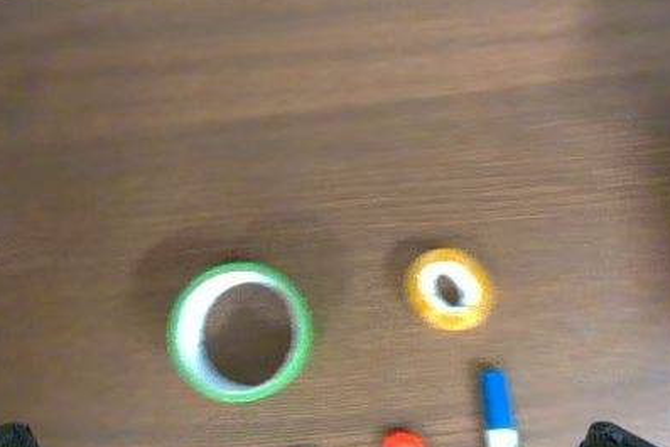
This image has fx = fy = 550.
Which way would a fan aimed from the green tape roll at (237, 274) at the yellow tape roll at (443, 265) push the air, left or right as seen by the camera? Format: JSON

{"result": "right"}

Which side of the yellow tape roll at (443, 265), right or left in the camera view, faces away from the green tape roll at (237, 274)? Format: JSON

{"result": "right"}

